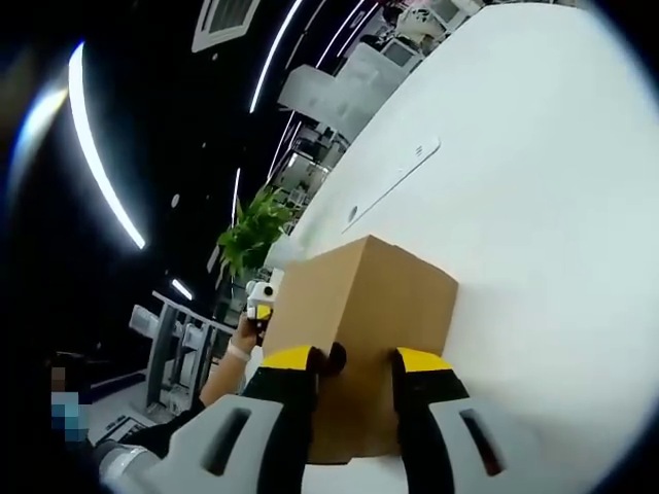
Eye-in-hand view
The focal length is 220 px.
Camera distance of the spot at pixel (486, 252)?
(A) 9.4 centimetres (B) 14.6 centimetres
(B) 14.6 centimetres
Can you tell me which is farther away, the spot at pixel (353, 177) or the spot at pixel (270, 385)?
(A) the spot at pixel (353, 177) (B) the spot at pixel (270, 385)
(A) the spot at pixel (353, 177)
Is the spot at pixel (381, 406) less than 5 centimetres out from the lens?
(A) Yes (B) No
(B) No
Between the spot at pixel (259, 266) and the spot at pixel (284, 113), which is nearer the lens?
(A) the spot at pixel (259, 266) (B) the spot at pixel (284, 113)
(A) the spot at pixel (259, 266)
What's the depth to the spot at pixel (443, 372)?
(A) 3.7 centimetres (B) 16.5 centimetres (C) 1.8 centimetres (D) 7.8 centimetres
(D) 7.8 centimetres
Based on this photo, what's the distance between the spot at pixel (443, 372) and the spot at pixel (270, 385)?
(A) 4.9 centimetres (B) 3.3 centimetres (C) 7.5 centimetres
(C) 7.5 centimetres
